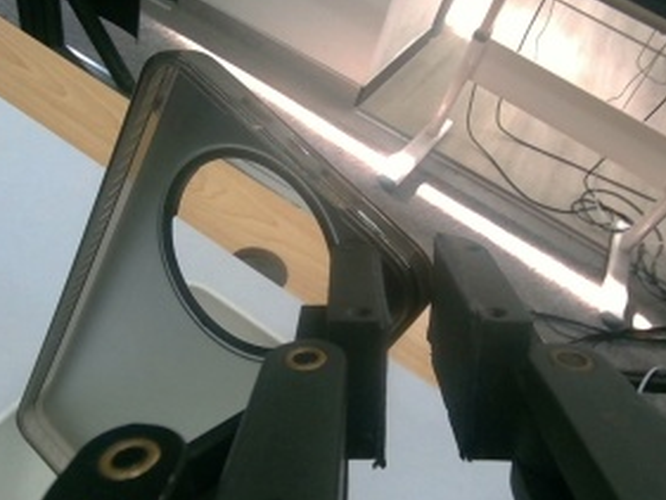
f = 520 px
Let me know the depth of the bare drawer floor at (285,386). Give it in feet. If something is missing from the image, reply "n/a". n/a
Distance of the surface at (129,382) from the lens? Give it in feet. 0.5 feet.
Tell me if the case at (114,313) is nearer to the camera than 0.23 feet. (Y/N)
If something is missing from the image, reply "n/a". N.
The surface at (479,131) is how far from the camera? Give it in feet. 6.3 feet.
